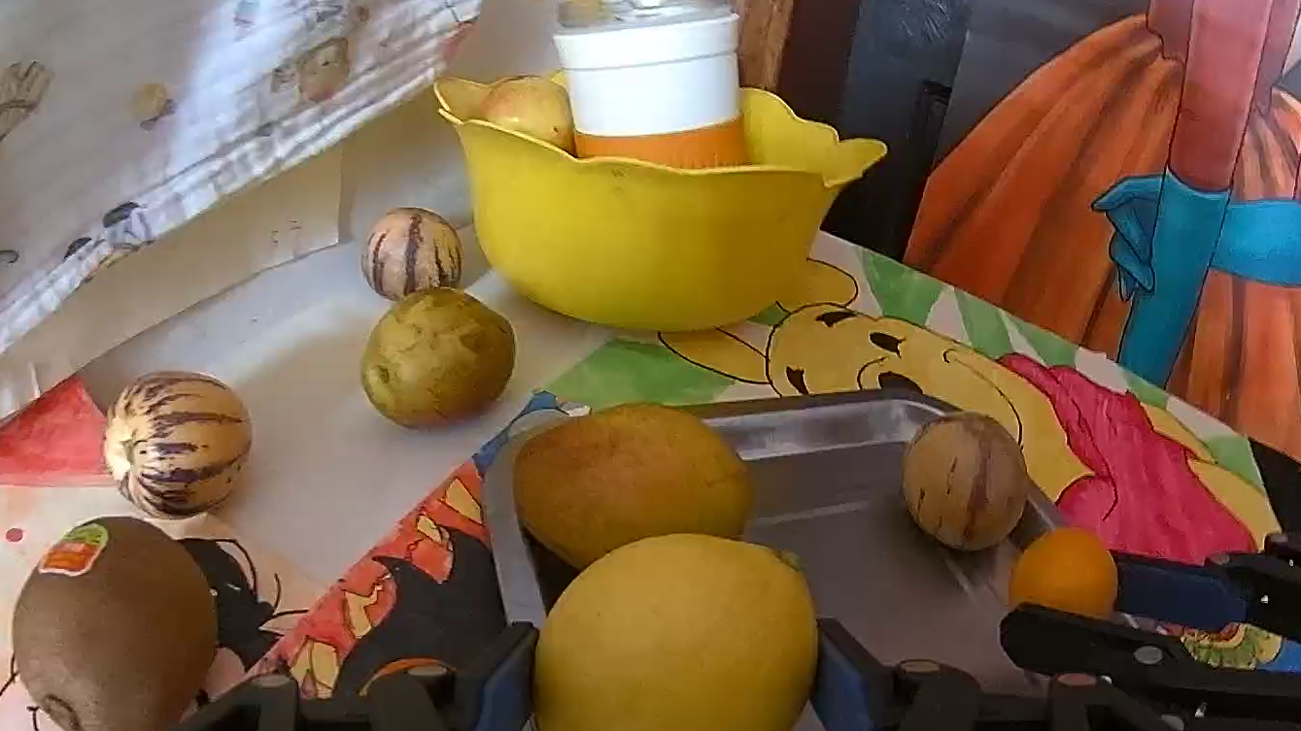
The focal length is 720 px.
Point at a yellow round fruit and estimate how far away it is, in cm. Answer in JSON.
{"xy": [674, 667], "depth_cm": 12.2}
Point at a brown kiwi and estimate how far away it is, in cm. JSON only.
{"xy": [113, 618], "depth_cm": 12.7}
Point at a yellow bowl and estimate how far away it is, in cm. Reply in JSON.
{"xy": [620, 242], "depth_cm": 28.4}
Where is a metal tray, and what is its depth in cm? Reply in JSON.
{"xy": [825, 460], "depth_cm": 27.9}
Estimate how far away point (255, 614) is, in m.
0.184
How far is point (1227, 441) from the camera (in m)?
0.370
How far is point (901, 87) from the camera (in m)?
0.572
